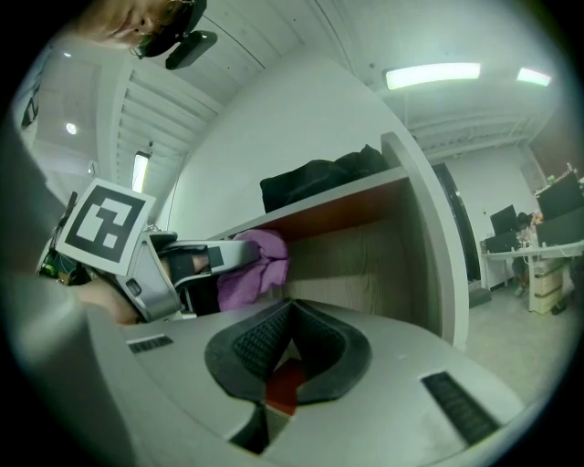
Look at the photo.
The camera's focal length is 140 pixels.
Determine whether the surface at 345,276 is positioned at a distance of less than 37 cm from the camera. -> Yes.
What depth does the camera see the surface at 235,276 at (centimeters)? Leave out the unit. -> 15.4
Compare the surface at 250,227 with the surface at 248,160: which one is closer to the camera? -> surface at 250,227
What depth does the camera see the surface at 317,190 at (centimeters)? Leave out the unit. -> 14.7
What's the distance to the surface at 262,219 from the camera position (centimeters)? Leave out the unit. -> 17.4
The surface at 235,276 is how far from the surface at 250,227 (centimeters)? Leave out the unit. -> 6.8
